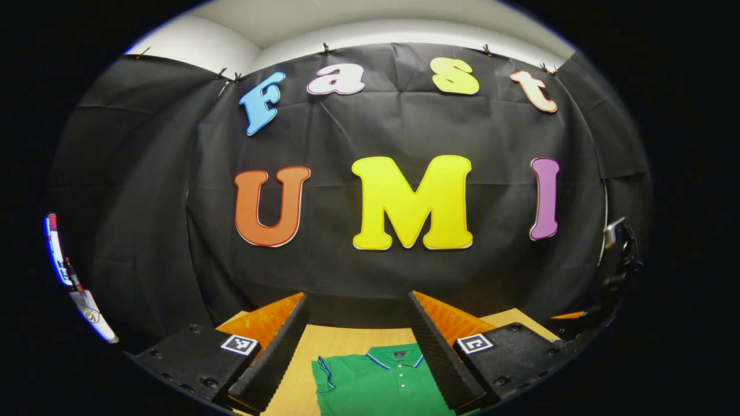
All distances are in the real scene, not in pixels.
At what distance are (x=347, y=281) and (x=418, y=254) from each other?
0.208 meters

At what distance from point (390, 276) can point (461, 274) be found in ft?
0.653

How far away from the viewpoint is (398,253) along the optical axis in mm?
462

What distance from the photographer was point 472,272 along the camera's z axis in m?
0.439

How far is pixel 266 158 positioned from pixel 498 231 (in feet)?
2.393

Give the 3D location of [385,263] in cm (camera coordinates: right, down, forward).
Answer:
(4.4, 15.1, 46.4)

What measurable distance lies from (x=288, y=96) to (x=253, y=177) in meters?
0.349

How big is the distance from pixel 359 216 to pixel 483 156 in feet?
1.300

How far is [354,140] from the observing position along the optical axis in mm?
477

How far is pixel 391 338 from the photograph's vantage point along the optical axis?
16.35 inches

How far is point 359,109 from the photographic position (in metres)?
0.476

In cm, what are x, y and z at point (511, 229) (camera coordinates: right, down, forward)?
(40.7, 5.5, 41.2)

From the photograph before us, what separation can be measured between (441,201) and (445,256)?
0.164 metres

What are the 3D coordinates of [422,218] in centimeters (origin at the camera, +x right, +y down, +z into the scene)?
(13.7, 1.9, 45.2)

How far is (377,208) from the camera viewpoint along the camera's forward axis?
0.465m

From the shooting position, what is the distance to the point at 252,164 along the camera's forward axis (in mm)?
498

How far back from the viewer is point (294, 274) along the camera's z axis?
48.1 cm

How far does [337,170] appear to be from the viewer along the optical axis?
48.3 centimetres
